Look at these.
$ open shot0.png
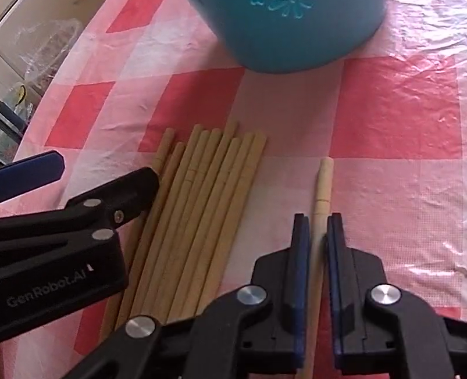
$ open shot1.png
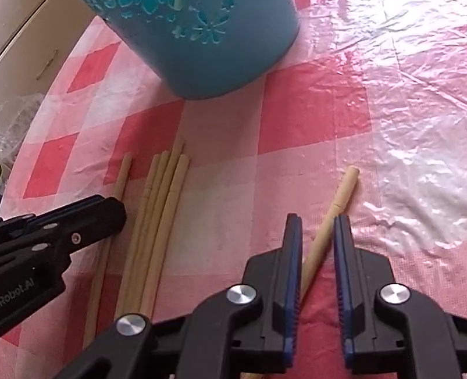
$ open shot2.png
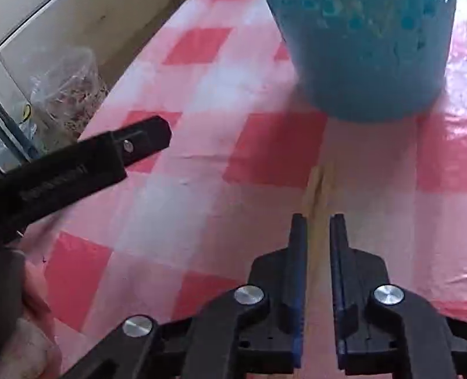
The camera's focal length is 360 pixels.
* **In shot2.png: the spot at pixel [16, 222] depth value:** 11 centimetres
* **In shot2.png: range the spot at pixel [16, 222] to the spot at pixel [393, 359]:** 12 centimetres
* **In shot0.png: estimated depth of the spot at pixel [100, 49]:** 28 centimetres
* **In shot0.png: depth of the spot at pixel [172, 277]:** 15 centimetres
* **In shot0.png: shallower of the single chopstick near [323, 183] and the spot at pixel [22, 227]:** The spot at pixel [22, 227]
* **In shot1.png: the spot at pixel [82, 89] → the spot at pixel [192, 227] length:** 22 centimetres
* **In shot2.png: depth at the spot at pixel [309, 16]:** 15 centimetres
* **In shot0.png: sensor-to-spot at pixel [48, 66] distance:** 81 centimetres
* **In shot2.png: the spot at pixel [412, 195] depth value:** 16 centimetres
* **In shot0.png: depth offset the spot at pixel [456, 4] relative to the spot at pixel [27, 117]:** -68 centimetres
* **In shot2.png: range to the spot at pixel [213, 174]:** 22 centimetres
